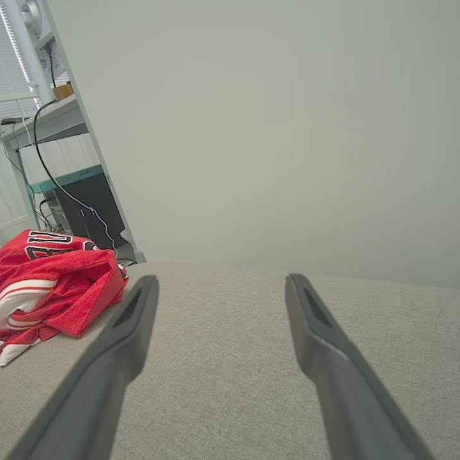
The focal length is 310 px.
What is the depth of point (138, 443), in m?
0.226
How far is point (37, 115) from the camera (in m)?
1.084
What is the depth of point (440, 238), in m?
0.533
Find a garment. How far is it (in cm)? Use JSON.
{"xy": [50, 280], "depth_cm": 39.6}
